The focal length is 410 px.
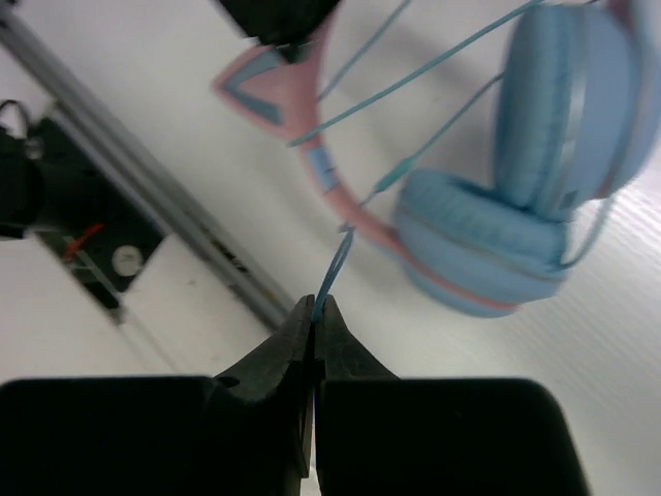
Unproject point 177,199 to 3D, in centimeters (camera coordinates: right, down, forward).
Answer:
(-14.3, -4.7, 37.3)

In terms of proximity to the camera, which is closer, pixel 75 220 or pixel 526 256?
pixel 526 256

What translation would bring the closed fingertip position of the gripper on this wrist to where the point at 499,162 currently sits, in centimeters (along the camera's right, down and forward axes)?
(7.8, -5.8, 2.8)

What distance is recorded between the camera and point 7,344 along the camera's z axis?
1.440 ft

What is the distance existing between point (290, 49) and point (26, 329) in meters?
0.457

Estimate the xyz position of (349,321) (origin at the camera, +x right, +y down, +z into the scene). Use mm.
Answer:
(14, 56, 322)

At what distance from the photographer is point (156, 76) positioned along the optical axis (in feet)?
1.255

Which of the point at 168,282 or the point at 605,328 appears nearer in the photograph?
the point at 605,328

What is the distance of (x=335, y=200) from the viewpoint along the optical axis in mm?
229

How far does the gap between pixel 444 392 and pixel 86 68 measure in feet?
1.632

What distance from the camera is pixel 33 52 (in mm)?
432

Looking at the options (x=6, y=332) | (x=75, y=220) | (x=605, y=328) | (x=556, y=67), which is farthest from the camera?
(x=6, y=332)

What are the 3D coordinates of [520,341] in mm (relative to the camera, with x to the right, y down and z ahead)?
(131, 63, 283)

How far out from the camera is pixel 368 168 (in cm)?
31.9

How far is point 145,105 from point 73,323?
230 mm

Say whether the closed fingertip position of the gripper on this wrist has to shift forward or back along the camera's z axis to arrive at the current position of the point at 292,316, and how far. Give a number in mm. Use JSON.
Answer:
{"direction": "back", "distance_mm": 31}

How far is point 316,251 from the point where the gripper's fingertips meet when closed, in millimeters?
183

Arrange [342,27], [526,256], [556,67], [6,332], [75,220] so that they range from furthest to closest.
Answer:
[6,332] → [75,220] → [342,27] → [526,256] → [556,67]

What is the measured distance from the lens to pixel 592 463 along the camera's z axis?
269mm

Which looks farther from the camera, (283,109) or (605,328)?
(605,328)

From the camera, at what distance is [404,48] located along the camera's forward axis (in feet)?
1.019

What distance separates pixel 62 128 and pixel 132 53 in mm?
109

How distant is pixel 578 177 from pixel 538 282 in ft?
0.153

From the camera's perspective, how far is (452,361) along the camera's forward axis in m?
0.297

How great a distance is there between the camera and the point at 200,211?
0.366 m

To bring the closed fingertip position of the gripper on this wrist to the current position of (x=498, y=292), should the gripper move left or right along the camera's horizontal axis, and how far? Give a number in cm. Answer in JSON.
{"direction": "right", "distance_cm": 7.9}

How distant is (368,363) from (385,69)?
0.285m
